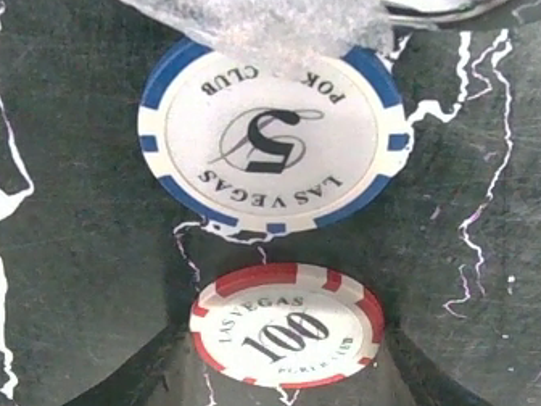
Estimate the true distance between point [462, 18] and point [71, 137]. 0.063 m.
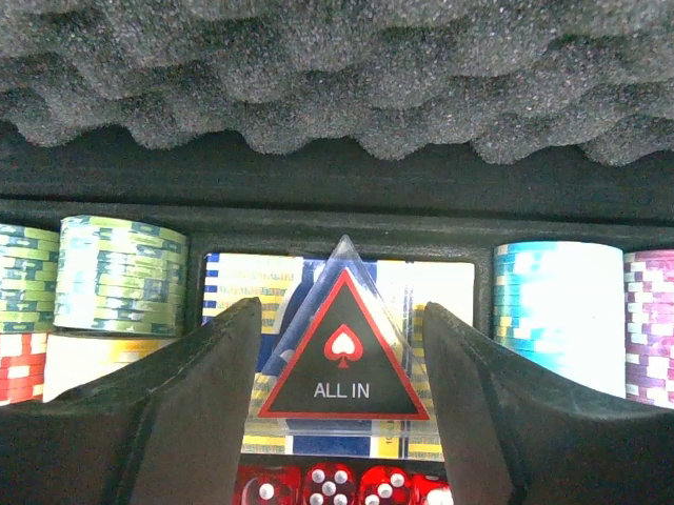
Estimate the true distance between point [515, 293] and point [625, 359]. 0.038 m.
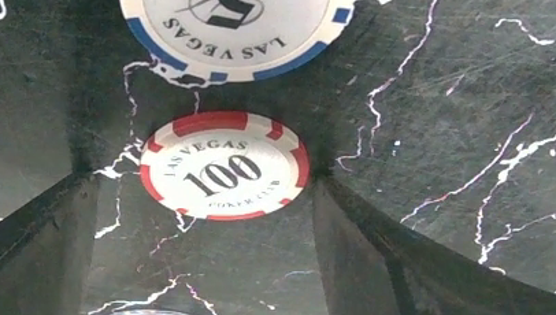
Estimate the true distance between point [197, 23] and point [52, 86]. 0.036 m.
